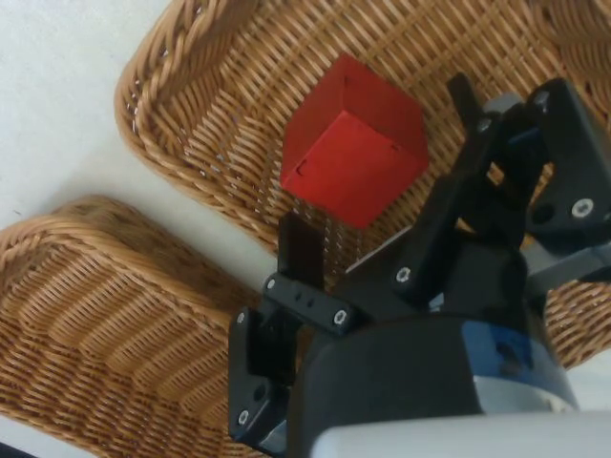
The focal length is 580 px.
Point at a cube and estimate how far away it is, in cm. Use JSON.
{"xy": [353, 153], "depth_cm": 24.3}
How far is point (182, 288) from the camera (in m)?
0.325
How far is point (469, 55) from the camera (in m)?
0.277
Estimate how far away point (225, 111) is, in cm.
29.1
